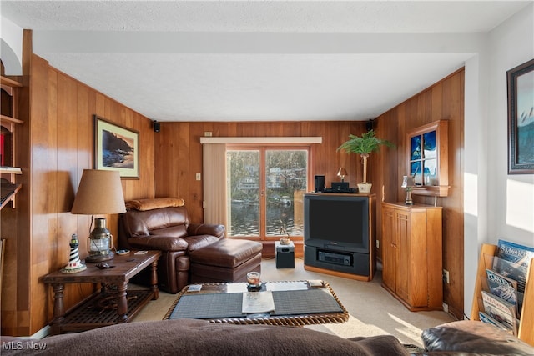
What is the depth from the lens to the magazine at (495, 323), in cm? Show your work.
Edge pixels: (478, 314), (512, 334)
Actual size across the view ≈ 27.9 cm
Size in pixels = √((512 - 478)² + (334 - 314)²) = 39 px
Focal length ≈ 250 px
Depth = focal length × actual size / size in pixels = 250 × 27.9 / 39 = 178.8 cm
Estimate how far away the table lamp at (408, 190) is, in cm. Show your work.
Edge pixels: (408, 175), (406, 204)
Actual size across the view ≈ 32.8 cm
Size in pixels = √((408 - 406)² + (204 - 175)²) = 29 px
Depth = focal length × actual size / size in pixels = 250 × 32.8 / 29 = 282.8 cm
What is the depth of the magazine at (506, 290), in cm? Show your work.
Edge pixels: (486, 272), (522, 302)
Actual size across the view ≈ 32.8 cm
Size in pixels = √((522 - 486)² + (302 - 272)²) = 47 px
Depth = focal length × actual size / size in pixels = 250 × 32.8 / 47 = 174.5 cm
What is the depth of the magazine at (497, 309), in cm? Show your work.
Edge pixels: (482, 291), (516, 333)
Actual size across the view ≈ 37.6 cm
Size in pixels = √((516 - 482)² + (333 - 291)²) = 54 px
Depth = focal length × actual size / size in pixels = 250 × 37.6 / 54 = 174.1 cm
